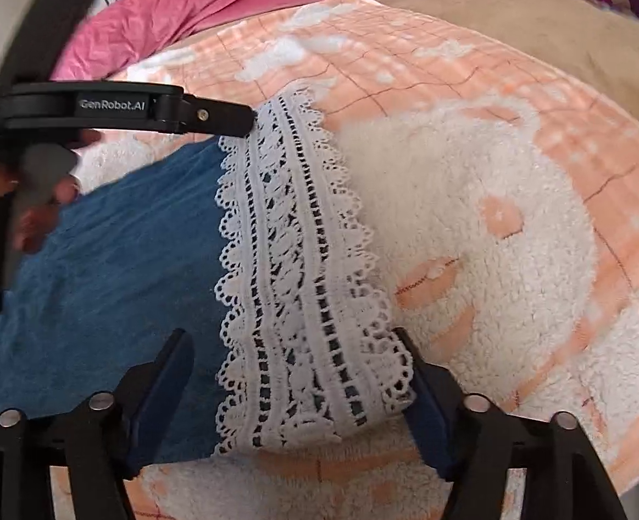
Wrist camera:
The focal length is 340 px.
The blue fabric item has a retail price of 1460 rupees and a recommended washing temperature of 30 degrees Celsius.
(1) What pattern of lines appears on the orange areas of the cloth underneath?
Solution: A checked grid pattern.
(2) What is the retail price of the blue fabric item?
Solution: The retail price of the blue fabric item is 1460 rupees.
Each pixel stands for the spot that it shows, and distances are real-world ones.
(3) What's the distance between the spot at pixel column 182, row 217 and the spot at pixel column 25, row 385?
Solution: 152 millimetres.
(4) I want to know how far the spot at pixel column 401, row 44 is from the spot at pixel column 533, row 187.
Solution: 239 millimetres.
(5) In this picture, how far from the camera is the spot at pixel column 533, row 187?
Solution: 146 millimetres.
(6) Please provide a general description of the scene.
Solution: A blue fabric item with a white lace trim lies on a fluffy orange and white cloth. Black gripper parts extend into the view, one of them bearing a brand name, and a person's fingers are visible at the left. A piece of pink fabric lies in the background.
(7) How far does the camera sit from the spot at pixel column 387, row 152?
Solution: 188 millimetres.
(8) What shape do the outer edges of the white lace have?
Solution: Scalloped, with small rounded curves.
